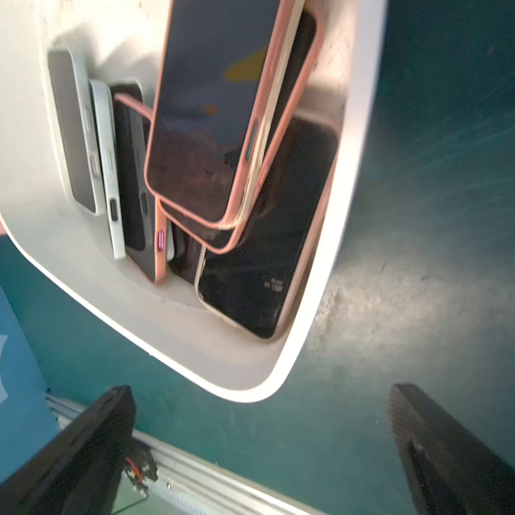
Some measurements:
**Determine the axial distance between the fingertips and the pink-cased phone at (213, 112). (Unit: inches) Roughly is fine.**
4 in

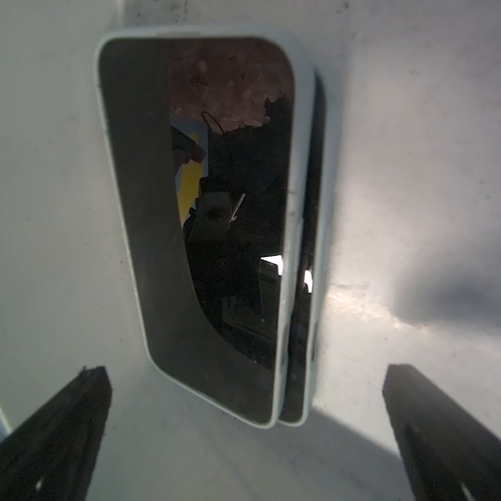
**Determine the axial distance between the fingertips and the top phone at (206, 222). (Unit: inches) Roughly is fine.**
2 in

